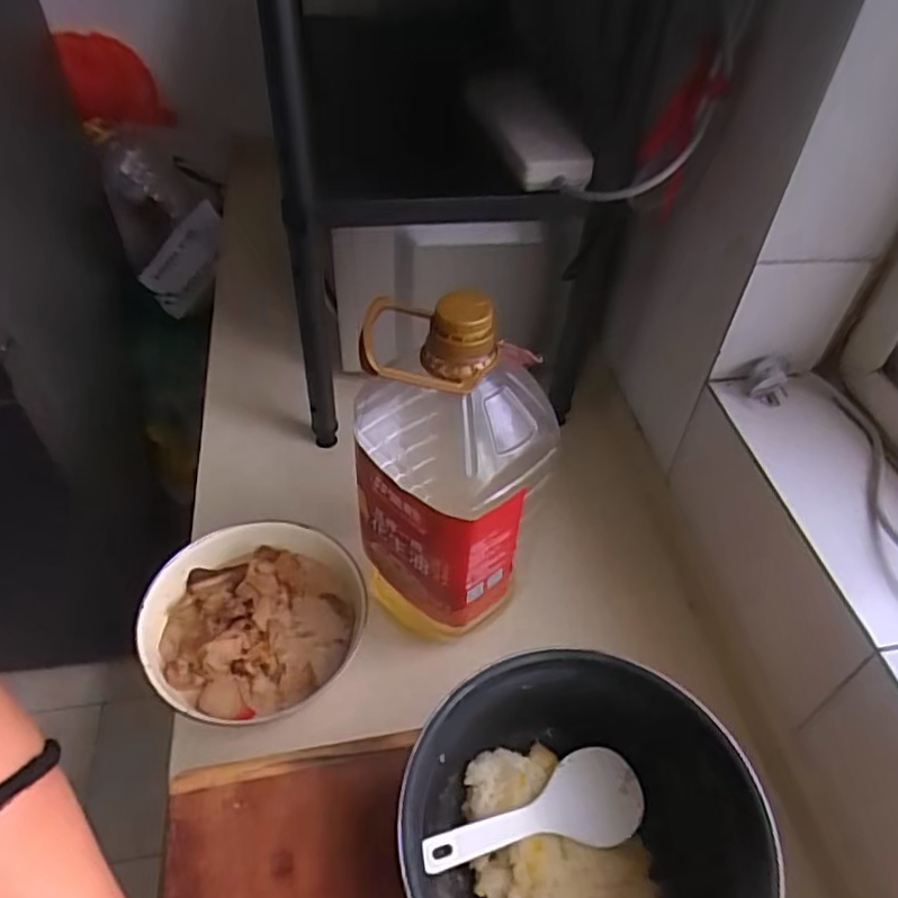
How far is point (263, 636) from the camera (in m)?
0.615
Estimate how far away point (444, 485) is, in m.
0.548
